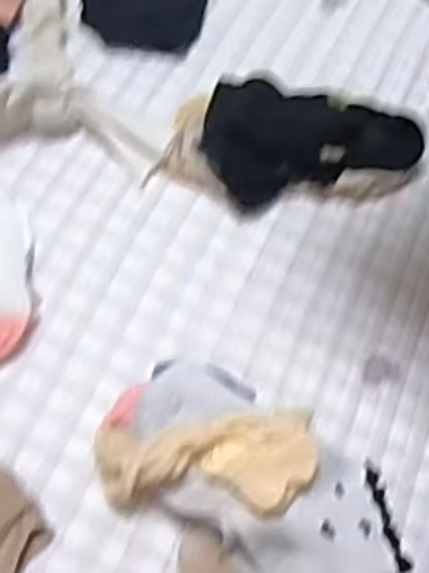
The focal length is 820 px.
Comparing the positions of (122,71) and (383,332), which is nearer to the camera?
(383,332)

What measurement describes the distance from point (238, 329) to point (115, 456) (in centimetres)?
12.0

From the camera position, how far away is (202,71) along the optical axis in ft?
2.15

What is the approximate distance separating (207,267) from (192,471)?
0.15 m

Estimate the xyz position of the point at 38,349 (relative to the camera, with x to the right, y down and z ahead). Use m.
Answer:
(-0.115, 0.040, 0.565)

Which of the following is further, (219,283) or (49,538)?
(219,283)

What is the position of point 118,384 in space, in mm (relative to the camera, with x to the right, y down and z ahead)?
(-61, 63, 551)

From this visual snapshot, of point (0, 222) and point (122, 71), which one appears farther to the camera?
point (122, 71)

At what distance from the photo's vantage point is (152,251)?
0.59 metres

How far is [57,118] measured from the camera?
611mm

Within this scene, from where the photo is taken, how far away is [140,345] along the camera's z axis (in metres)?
0.56

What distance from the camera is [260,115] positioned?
0.55m

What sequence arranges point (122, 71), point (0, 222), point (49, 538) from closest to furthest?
point (49, 538), point (0, 222), point (122, 71)

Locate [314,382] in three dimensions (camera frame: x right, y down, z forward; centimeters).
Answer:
(6.7, 6.3, 54.9)

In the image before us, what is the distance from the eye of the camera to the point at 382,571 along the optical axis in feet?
1.49

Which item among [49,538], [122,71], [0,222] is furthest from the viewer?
[122,71]

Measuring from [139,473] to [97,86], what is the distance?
0.32 meters

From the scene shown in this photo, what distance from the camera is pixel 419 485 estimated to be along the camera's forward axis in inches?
20.72

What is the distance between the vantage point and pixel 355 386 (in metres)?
0.55

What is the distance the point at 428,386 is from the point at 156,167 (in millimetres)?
248

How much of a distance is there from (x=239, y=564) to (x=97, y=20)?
0.44m

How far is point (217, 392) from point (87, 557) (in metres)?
0.12

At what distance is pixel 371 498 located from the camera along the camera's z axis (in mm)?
477
